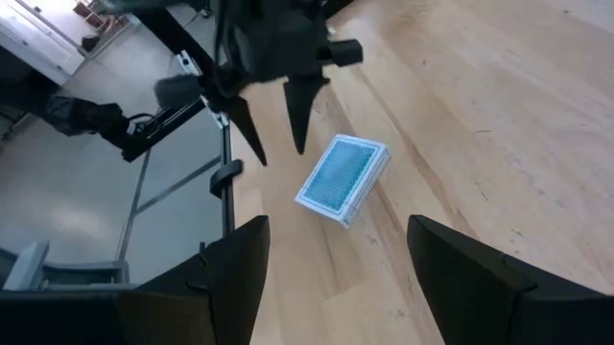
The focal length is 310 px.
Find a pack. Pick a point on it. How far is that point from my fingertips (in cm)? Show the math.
Where the fingertips would meet: at (338, 226), depth ≈ 10.9 cm
Pack: at (342, 177), depth ≈ 31.1 cm
Forward = object depth − fingertip depth = 31.1 − 10.9 = 20.2 cm
Right of the fingertips ≈ 2.4 cm
Down from the fingertips ≈ -1.5 cm
Straight-line distance = √(forward² + right² + down²) = √(20.2² + 2.4² + (-1.5)²) = 20.4 cm
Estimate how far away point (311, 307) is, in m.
0.28
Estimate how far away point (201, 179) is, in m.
2.05
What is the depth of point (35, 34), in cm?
441.8
